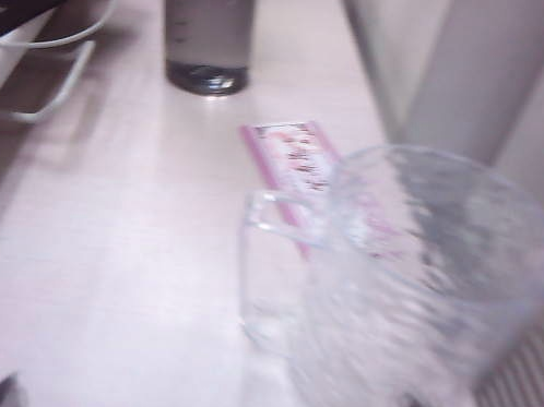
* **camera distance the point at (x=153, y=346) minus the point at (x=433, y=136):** -216 mm
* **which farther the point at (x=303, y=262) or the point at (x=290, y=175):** the point at (x=290, y=175)
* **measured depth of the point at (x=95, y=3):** 491 mm
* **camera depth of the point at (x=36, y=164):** 300 mm
